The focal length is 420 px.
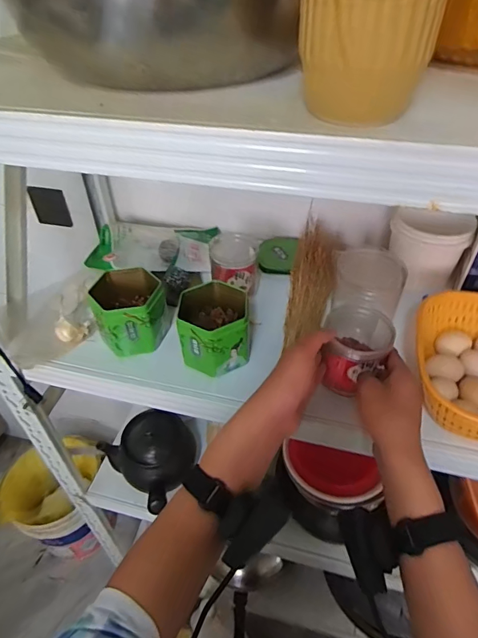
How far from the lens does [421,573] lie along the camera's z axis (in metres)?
0.346

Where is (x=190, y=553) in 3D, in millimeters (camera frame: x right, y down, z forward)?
(-44, 212, 382)

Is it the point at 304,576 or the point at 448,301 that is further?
the point at 304,576

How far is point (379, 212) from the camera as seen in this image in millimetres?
775

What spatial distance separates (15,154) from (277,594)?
1249 mm

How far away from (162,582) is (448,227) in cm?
61.1

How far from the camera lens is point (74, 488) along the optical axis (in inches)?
35.35

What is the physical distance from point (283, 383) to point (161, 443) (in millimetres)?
565

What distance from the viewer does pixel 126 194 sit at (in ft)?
2.880

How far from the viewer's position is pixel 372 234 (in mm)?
796

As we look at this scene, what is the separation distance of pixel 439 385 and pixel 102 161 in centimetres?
46.2

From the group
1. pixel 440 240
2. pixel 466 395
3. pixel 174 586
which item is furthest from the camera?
pixel 440 240

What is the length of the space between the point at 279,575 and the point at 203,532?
969 mm

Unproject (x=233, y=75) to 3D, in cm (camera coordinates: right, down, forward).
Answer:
(-0.5, -22.0, 38.1)

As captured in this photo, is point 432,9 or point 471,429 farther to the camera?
point 471,429

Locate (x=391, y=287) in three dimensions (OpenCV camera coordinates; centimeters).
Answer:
(21.7, -4.4, 60.0)

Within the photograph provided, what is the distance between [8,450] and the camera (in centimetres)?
161.5

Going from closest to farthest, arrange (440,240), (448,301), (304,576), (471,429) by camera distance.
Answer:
(471,429) → (448,301) → (440,240) → (304,576)

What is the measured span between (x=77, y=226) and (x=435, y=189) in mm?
812

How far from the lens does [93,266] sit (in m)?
0.717

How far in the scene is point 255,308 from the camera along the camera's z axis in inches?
27.82

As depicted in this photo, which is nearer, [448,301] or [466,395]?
[466,395]

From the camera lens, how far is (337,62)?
0.285 metres
